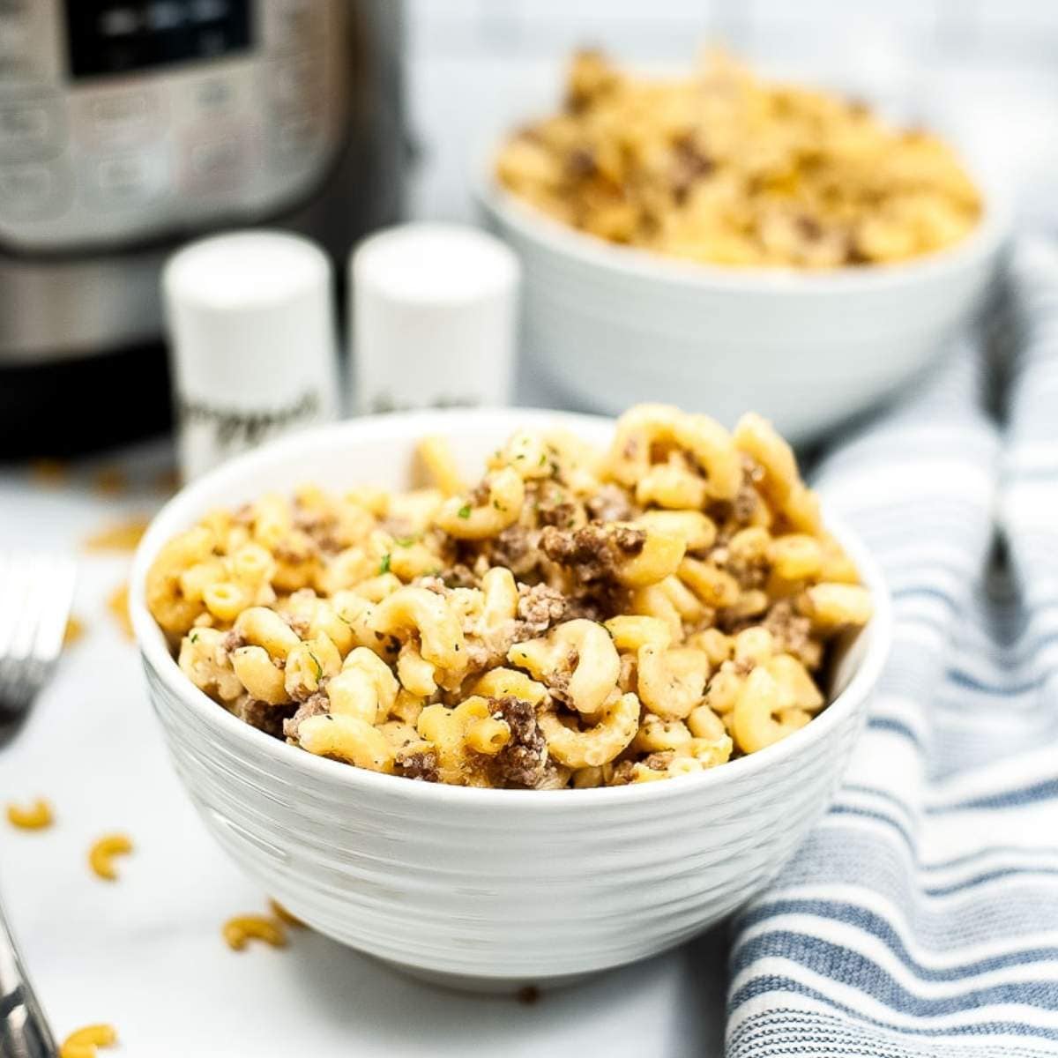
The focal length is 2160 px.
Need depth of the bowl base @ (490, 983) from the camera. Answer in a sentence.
I'd say 45.7 centimeters.
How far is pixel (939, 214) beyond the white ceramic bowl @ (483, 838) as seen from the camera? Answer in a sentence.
Pixel (939, 214) sits 24.7 centimeters further back.
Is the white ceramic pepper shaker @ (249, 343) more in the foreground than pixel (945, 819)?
No
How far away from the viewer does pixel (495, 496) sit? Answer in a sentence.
The camera is 46.1 centimeters from pixel (495, 496).
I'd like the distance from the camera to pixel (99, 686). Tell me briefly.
Depth: 55.9 centimeters.
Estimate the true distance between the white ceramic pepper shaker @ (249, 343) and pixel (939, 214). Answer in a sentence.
It's about 21.2 centimeters.
